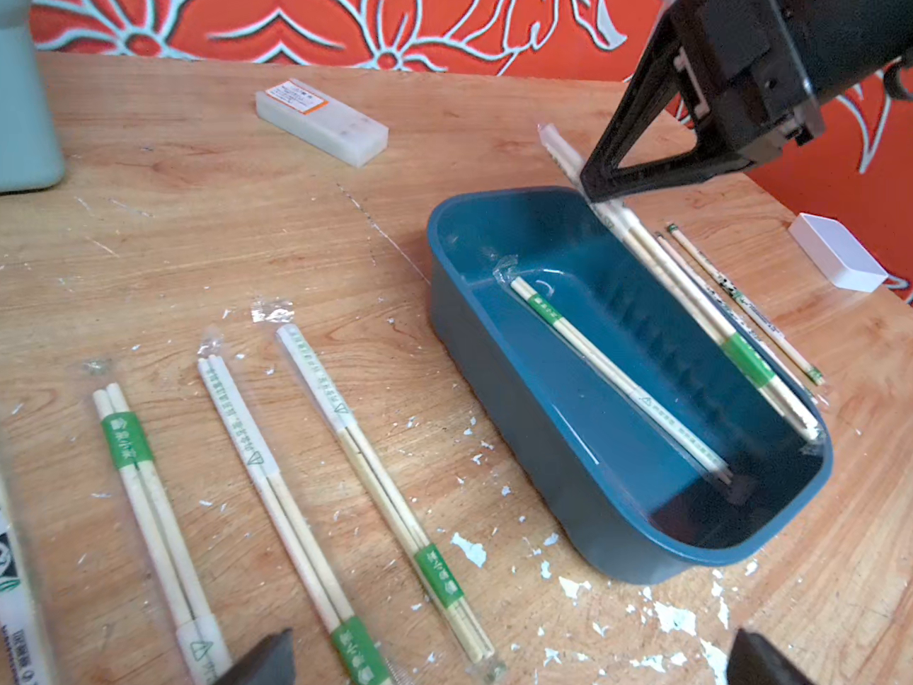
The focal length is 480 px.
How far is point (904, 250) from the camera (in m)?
0.623
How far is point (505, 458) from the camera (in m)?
0.270
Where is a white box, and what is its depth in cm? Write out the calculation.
Location: (846, 262)
Edge pixels: (801, 214), (871, 290)
Size in pixels = √((871 - 801)² + (290 - 214)²) = 103 px
Real size ≈ 11.5 cm
Depth = focal length · real size / size in pixels = 480 · 11.5 / 103 = 53.6 cm
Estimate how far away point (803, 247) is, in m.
0.577
